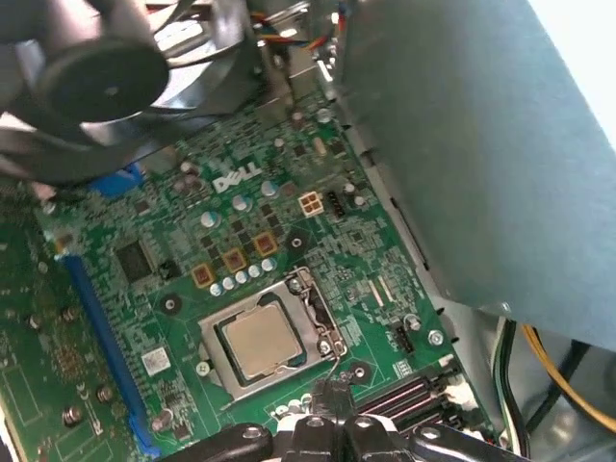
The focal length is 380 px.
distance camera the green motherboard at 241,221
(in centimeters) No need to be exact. 21
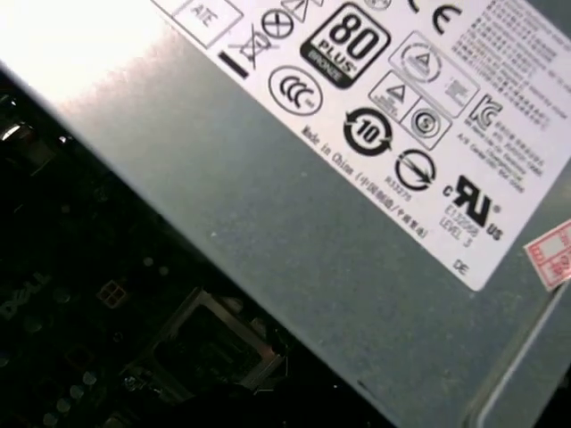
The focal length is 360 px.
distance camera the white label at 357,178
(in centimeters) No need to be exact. 5
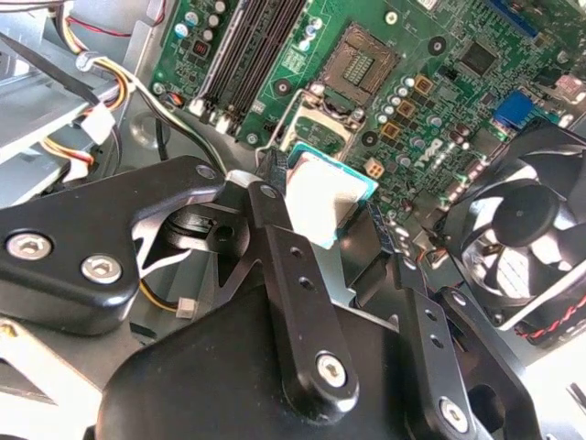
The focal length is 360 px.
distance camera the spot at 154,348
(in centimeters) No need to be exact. 6
